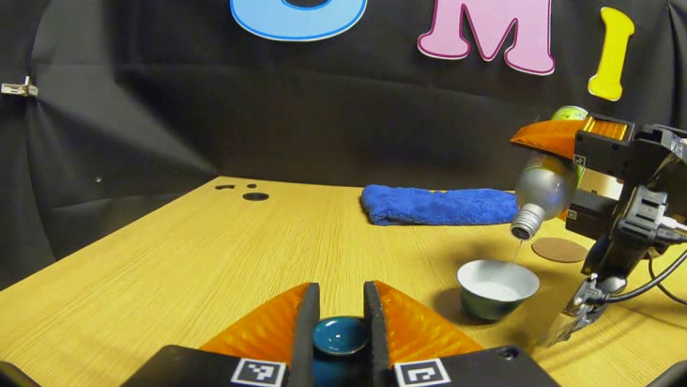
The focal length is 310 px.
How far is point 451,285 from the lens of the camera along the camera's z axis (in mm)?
314

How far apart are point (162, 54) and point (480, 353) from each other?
0.72m

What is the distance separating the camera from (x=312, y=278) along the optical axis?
32.2 centimetres

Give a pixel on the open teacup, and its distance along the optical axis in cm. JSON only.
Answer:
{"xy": [496, 286], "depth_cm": 25.5}

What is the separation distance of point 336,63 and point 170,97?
0.38m

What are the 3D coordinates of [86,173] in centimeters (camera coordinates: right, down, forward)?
(-57.6, -2.3, 49.4)

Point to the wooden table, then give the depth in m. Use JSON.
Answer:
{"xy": [212, 265], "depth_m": 0.317}

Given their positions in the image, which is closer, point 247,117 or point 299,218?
point 299,218

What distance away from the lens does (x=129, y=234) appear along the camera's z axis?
0.34 m

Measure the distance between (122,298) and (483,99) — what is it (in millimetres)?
731

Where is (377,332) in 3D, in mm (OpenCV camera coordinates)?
(11, 50, 85)

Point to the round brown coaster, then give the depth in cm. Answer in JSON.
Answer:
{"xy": [559, 249], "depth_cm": 37.5}

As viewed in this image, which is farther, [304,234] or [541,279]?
[304,234]

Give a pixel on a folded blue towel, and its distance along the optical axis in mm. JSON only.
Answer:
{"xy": [436, 204], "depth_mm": 536}

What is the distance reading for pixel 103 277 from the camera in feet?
0.77

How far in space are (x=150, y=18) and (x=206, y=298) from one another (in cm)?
64.8

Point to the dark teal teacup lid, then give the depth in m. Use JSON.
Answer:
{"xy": [342, 336], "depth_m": 0.094}

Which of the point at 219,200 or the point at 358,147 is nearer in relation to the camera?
the point at 219,200

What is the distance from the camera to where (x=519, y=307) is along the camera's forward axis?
0.26 m

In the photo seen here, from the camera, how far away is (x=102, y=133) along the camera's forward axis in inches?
19.96

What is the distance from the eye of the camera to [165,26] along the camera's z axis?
0.47 metres

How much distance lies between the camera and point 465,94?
0.58 m
